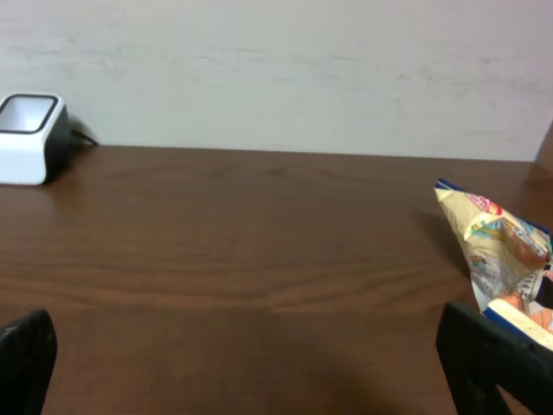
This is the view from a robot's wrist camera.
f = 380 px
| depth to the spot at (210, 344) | 0.288 m |
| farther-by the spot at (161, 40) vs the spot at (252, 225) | 0.079 m |
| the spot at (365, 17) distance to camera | 0.540 m |
